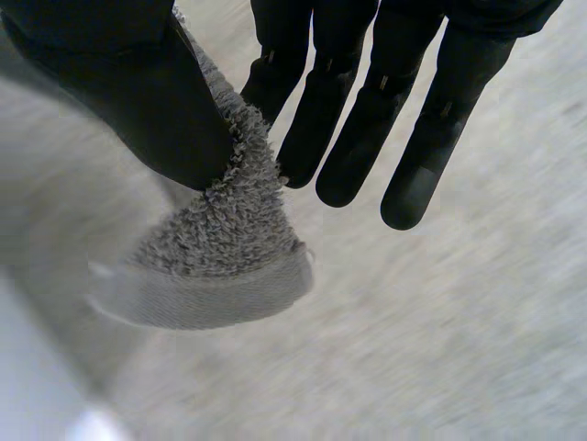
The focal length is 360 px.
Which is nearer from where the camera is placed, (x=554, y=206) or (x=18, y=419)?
(x=18, y=419)

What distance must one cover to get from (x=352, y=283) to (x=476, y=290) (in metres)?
0.177

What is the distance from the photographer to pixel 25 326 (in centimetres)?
51.2

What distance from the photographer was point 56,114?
58.4 cm

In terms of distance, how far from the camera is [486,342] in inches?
20.16

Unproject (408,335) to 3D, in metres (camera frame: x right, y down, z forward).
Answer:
(0.171, 0.171, 0.522)

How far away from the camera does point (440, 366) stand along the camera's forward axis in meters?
0.515

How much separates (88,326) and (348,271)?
402 mm

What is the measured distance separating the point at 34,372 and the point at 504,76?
77.2cm

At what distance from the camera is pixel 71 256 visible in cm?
55.8

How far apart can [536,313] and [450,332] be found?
12.1 centimetres

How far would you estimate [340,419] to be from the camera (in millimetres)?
518

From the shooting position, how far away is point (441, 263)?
52.5 centimetres

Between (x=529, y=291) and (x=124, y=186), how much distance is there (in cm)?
62.4

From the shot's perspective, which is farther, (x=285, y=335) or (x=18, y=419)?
(x=285, y=335)

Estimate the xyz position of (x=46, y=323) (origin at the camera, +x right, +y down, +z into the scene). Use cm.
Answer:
(-37.2, 16.2, 54.6)

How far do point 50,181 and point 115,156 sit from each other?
0.363ft

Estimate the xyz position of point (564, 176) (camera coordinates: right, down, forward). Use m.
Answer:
(0.392, -0.058, 0.511)

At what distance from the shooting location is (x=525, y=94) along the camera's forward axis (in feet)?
1.711

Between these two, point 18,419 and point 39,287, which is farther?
point 39,287

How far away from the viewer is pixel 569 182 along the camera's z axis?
51.0cm
